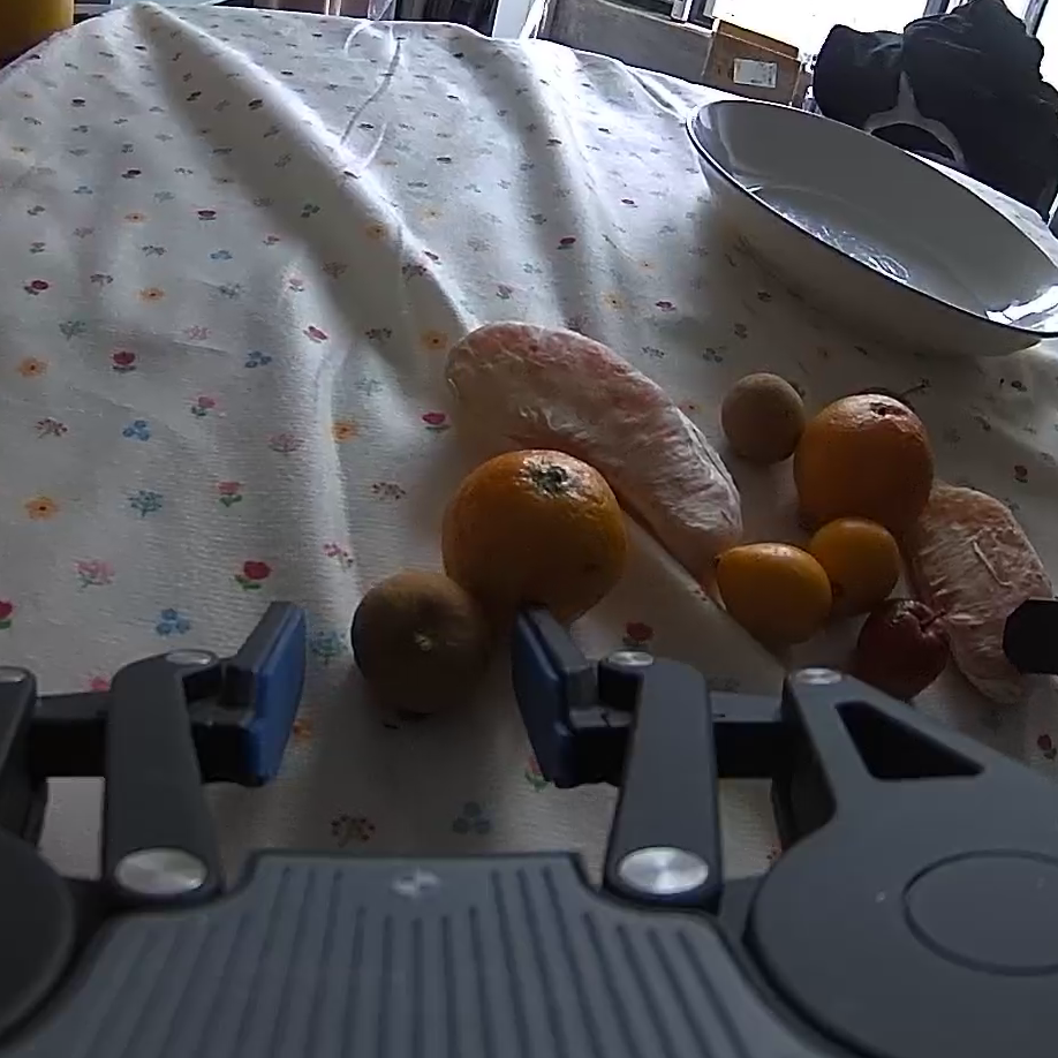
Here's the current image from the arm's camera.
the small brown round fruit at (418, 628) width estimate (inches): 1.0
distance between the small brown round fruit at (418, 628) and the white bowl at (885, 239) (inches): 14.1
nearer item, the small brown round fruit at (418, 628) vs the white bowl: small brown round fruit
